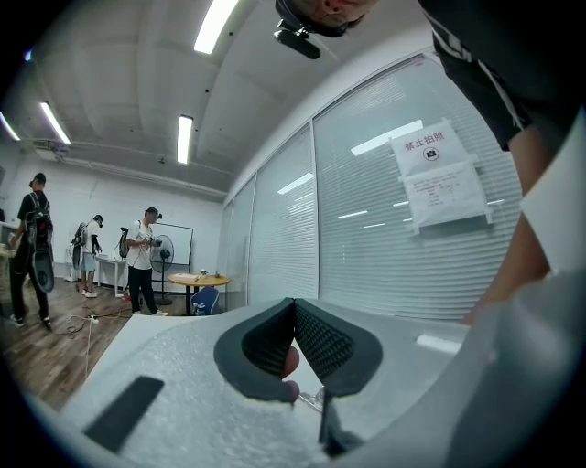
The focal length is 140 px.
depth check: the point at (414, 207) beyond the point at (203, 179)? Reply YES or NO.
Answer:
NO
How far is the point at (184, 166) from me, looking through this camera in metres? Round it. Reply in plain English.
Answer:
Somewhere near 2.9 m.
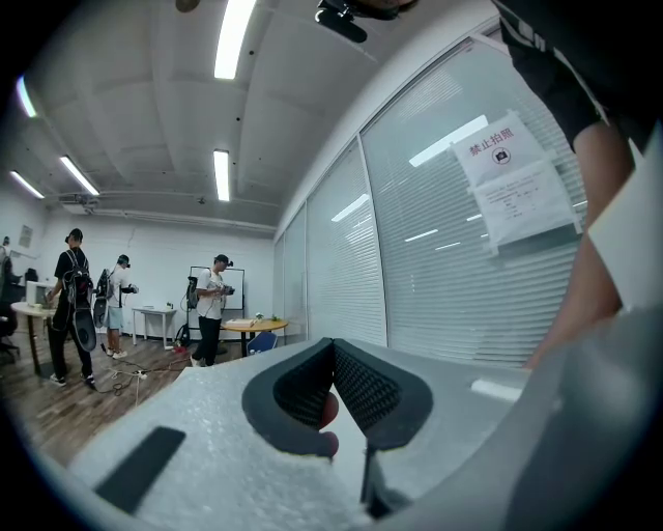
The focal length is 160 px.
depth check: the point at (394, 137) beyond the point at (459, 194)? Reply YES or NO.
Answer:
YES
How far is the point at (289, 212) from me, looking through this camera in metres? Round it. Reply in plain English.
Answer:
Somewhere near 2.6 m.
